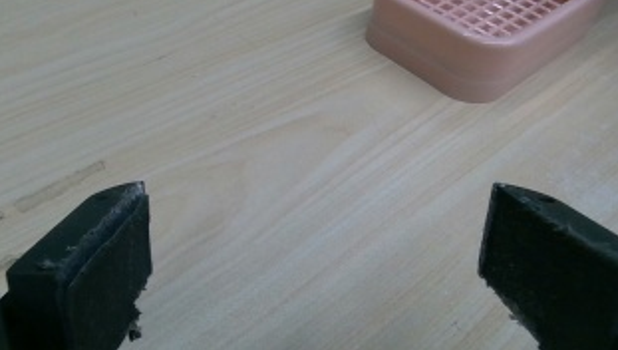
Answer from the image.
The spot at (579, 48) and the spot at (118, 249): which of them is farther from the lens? the spot at (579, 48)
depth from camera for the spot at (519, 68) about 0.224 m
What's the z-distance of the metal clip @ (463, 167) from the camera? no metal clip visible
